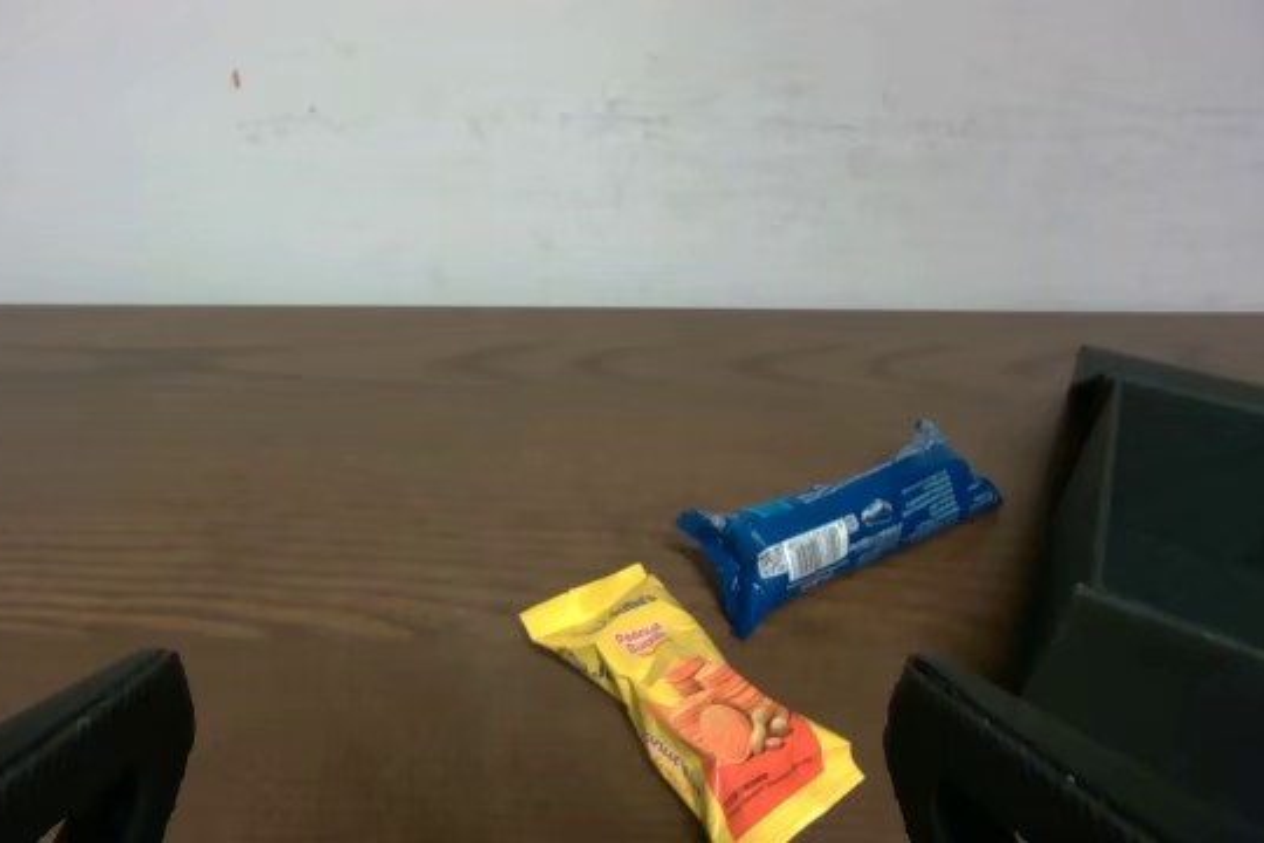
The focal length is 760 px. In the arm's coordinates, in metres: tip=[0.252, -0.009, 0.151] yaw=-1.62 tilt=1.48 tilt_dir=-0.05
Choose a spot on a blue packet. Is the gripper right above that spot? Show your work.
Blue packet: at (815, 535)
Where the gripper would land: below the picture
Gap right in the picture ≈ 0.123 m
Gap up in the picture ≈ 0.183 m
Picture right, in the arm's axes = (cos(yaw), sin(yaw)) = (cos(-1.62), sin(-1.62)) = (-0.049, -0.999)
Picture up, in the arm's axes = (-sin(yaw), cos(yaw)) = (0.999, -0.049)
Move = gap right × picture right + gap up × picture up = 0.123 × (-0.049, -0.999) + 0.183 × (0.999, -0.049) = (0.177, -0.132) m
New position = tip + move = (0.252, -0.009) + (0.177, -0.132) = (0.429, -0.141) m
Distance to move = √(0.177² + (-0.132)²) = 0.221 m
Lined up (within 0.02 m)? 0.221 ≥ 0.02, so no
